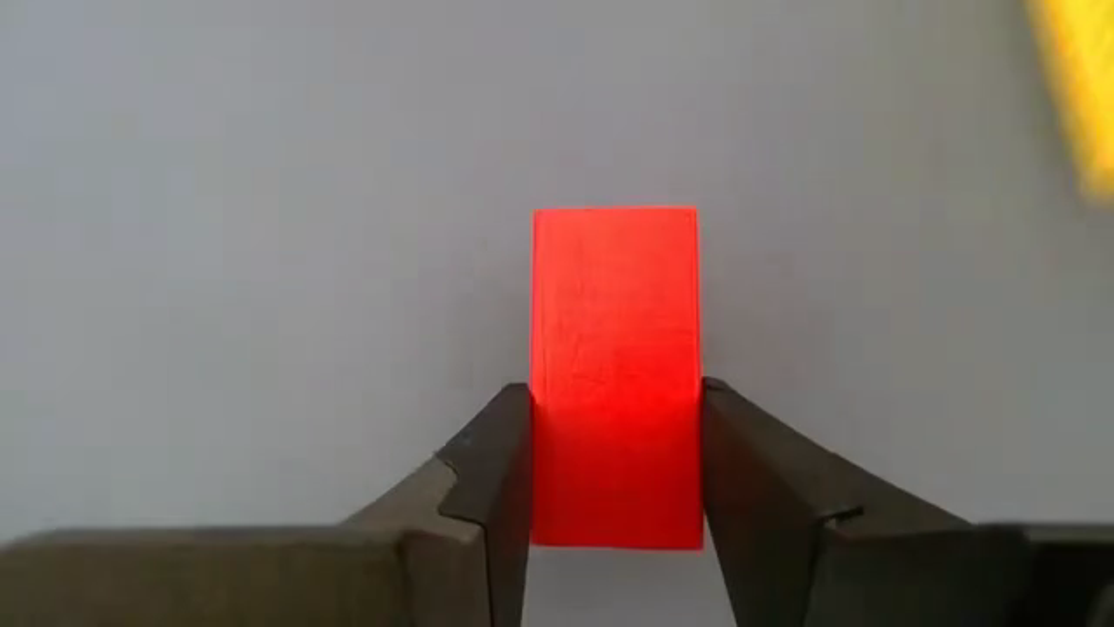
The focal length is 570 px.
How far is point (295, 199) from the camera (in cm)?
15.3
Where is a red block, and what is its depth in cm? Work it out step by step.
Location: (617, 267)
Edge pixels: (614, 209), (618, 546)
Size in the image = √((618 − 614)² + (546 − 209)²) = 337 px
True size ≈ 6.4 cm
Depth = focal length × true size ÷ size in the image = 570 × 6.4 ÷ 337 = 10.8 cm
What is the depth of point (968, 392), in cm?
13.1
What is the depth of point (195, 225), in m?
0.15
